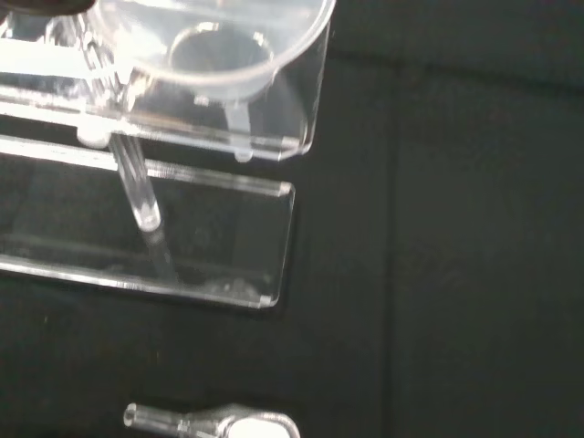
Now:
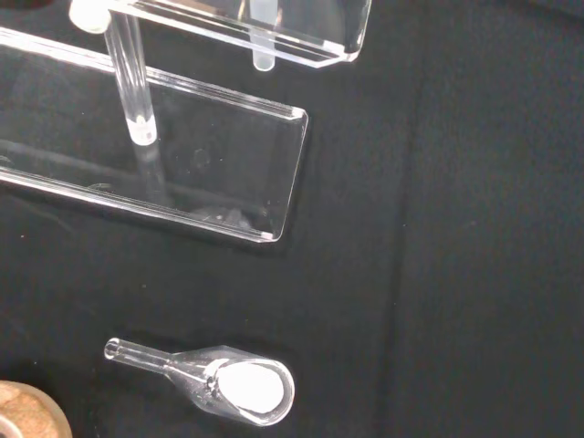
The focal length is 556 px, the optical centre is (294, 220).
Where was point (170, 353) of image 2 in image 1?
[183, 414]
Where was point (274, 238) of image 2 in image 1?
[272, 301]
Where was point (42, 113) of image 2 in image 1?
[59, 209]
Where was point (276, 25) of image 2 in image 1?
[244, 127]
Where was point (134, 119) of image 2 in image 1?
[139, 209]
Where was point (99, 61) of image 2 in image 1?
[106, 162]
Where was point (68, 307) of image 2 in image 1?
[89, 382]
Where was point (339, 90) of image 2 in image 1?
[321, 164]
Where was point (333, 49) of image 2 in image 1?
[291, 143]
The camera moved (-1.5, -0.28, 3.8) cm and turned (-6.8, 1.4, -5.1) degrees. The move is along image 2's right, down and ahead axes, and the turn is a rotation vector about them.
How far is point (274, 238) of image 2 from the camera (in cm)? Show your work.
Match in image 1: (272, 301)
Lens distortion: small
Without the rotation = (272, 301) rotated by (6.8, -1.4, 5.1) degrees = (255, 232)
Parallax in x = 255 - 274 = -19 px
Pixels from centre = 255 - 294 = -39 px
Depth = (focal length * move right - pixels from centre * move ahead) / parallax = (556 * (-1.5) - (-39) * 3.8) / (-19) = (-834 - (-148.2)) / (-19) = -685.8 / (-19) = 36.1 cm
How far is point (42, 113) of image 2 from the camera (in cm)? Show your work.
Match in image 1: (59, 209)
Lens distortion: small
Without the rotation = (59, 209) rotated by (6.8, -1.4, 5.1) degrees = (45, 120)
Parallax in y = 120 - 113 = 7 px, too small to triangulate
Depth: about 35.2 cm
